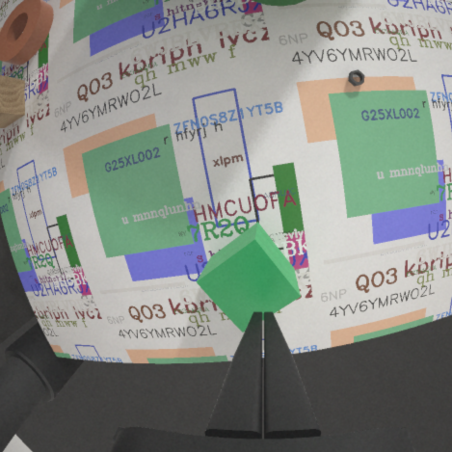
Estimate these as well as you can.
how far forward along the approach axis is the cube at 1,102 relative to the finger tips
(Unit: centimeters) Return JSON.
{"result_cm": 3.2}

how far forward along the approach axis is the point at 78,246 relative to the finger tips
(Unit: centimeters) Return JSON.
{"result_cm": 5.8}

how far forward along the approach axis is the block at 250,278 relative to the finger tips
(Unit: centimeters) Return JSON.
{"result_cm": 1.5}

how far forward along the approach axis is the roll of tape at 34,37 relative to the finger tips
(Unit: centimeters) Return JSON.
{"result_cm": 4.9}

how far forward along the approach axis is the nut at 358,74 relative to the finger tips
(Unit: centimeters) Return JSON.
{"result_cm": 5.4}

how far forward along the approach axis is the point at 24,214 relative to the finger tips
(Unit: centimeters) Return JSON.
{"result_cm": 6.0}

